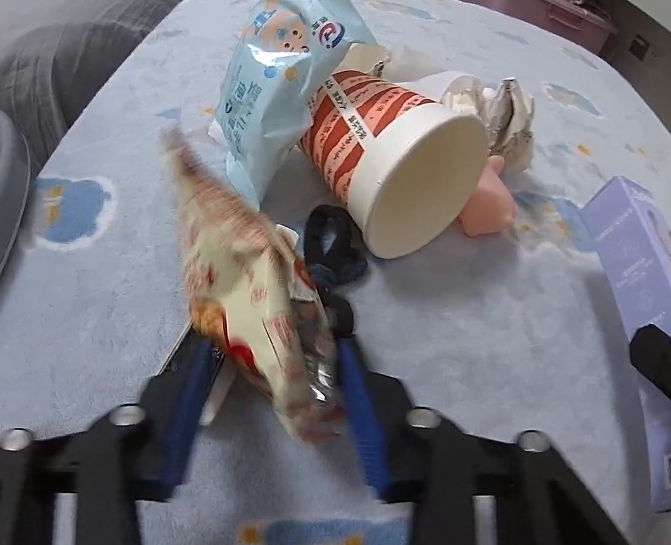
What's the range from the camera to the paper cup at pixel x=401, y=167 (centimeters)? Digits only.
13.0
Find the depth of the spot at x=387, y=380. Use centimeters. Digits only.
9.7
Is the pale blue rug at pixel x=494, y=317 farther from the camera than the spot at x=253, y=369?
yep
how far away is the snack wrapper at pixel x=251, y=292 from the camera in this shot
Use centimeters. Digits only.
11.3
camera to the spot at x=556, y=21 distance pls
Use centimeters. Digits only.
85.6
